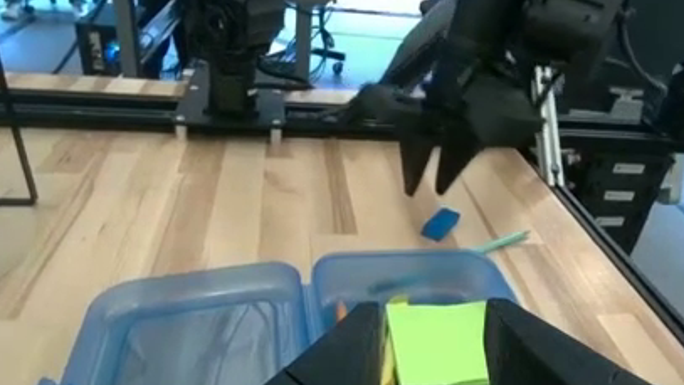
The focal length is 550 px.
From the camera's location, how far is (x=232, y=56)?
62.6 cm

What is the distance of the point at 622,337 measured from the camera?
0.400m

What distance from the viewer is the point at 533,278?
46.1 centimetres

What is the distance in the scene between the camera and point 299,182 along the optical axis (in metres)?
0.584

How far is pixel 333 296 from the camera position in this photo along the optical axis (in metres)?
0.383

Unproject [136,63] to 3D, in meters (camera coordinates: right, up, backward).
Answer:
(-0.675, 0.425, -1.885)

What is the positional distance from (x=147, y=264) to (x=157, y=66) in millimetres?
1821

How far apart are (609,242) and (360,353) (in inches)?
20.13

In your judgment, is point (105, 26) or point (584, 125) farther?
point (105, 26)

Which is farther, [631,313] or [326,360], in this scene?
[631,313]

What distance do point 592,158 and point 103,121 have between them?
630 mm

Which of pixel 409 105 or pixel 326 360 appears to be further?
pixel 409 105

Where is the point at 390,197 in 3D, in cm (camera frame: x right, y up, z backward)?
(5.2, -0.6, -57.0)

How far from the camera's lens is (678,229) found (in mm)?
2258

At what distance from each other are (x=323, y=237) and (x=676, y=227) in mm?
2318

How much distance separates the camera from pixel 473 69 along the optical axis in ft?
1.488

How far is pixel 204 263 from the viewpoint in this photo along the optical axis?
449mm

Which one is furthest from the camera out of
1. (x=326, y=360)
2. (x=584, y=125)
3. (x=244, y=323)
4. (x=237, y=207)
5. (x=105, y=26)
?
(x=105, y=26)

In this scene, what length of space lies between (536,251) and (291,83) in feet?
1.401

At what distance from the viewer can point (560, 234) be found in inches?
20.79

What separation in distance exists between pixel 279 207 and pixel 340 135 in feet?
0.625

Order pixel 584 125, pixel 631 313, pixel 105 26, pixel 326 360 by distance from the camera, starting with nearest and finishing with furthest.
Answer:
pixel 326 360 → pixel 631 313 → pixel 584 125 → pixel 105 26

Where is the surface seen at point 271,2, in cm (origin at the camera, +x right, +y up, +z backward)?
(-7.4, 20.3, -60.5)
